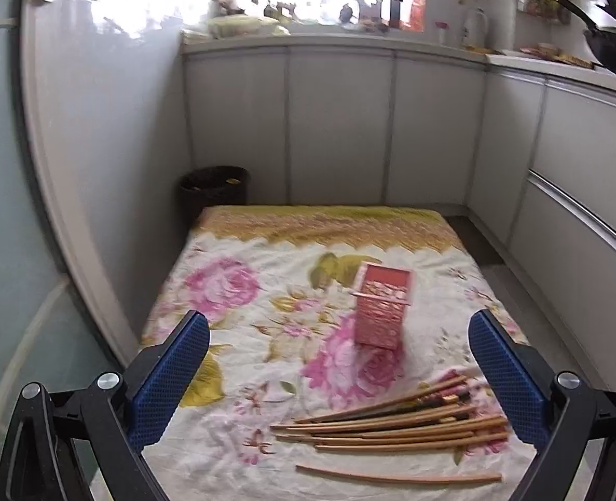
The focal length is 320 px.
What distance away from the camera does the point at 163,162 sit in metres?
0.96

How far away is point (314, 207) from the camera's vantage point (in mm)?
797

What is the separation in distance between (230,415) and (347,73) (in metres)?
1.12

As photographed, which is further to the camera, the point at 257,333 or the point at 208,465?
the point at 257,333

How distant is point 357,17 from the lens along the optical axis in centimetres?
133.7

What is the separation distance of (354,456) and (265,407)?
0.417 feet

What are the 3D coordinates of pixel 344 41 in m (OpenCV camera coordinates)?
(0.116, -0.745, 0.966)

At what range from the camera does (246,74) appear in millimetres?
1039

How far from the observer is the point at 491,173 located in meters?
1.10

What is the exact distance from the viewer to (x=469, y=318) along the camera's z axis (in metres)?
0.49

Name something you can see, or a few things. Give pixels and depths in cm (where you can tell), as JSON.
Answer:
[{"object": "pink perforated square holder", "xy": [383, 310], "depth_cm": 41.6}, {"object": "floral cloth", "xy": [248, 499]}, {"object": "dark waste bin", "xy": [214, 190], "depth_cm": 97.3}]

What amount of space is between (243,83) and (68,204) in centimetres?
89.0

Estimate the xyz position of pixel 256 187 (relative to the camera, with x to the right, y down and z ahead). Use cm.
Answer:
(-21.7, -25.7, 130.0)

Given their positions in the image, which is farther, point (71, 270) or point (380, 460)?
point (71, 270)

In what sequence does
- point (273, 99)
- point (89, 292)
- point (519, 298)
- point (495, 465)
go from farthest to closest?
point (273, 99), point (519, 298), point (89, 292), point (495, 465)

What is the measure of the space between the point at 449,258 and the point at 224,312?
0.46 meters

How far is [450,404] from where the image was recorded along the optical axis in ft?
1.18

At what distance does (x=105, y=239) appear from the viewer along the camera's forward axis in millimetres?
644
